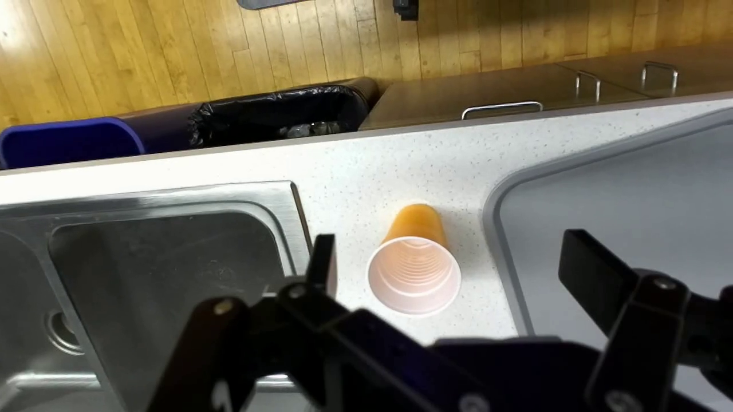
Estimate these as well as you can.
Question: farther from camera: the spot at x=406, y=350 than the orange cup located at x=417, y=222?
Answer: no

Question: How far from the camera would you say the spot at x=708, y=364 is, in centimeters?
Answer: 11.3

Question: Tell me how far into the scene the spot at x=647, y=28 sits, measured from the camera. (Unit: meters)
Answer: 1.142

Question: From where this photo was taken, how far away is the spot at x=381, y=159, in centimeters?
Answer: 48.7

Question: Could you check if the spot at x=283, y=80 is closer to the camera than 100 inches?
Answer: yes

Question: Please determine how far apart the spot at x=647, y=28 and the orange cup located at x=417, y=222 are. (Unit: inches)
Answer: 43.8

